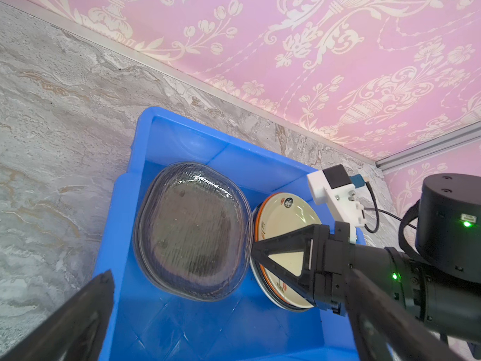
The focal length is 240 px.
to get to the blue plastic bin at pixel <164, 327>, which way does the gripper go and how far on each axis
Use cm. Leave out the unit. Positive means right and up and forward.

[-6.9, -18.9, 8.5]

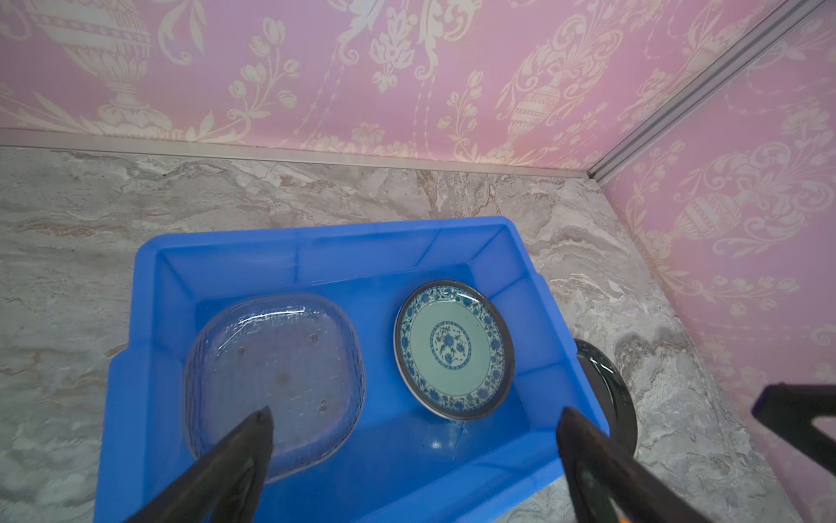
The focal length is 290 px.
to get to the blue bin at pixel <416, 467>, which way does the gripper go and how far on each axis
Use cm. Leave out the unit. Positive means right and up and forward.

[0.2, -21.8, 10.9]

